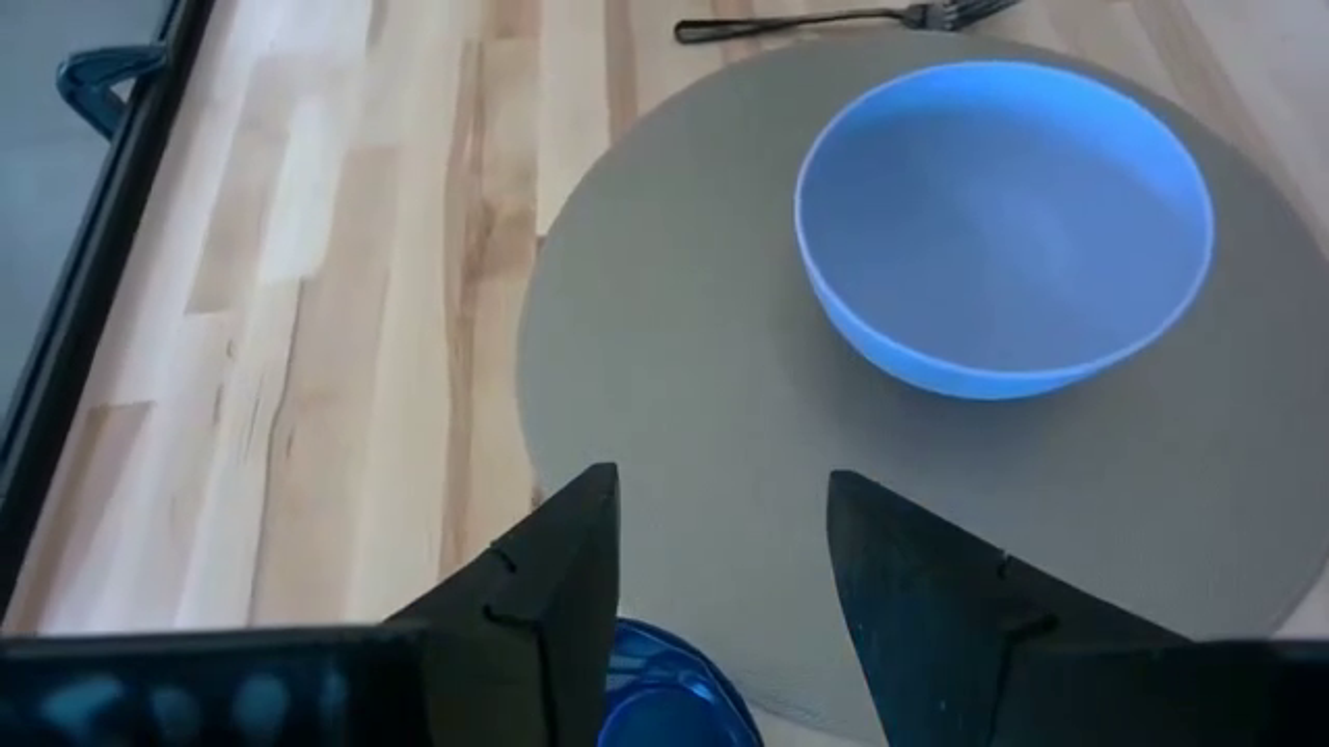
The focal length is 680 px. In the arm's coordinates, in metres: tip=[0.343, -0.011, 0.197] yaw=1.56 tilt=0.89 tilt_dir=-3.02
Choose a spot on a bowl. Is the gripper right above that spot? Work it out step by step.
Bowl: at (1004, 208)
Spot straight below the gripper: (773, 659)
Offset right in the picture ≈ 0.125 m
Offset up in the picture ≈ 0.193 m
Picture right, in the arm's axes = (cos(yaw), sin(yaw)) = (cos(1.56), sin(1.56)) = (0.011, 1.000)
Picture up, in the arm's axes = (-sin(yaw), cos(yaw)) = (-1.000, 0.011)
Move = offset right * picture right + offset up * picture up = 0.125 * (0.011, 1.000) + 0.193 * (-1.000, 0.011) = (-0.192, 0.127) m
Target = tip + move = (0.343, -0.011) + (-0.192, 0.127) = (0.151, 0.116) m
Length of the move = sqrt((-0.192)^2 + 0.127^2) = 0.230 m
Lined up (within 0.02 m)? 0.230 >= 0.02, so no
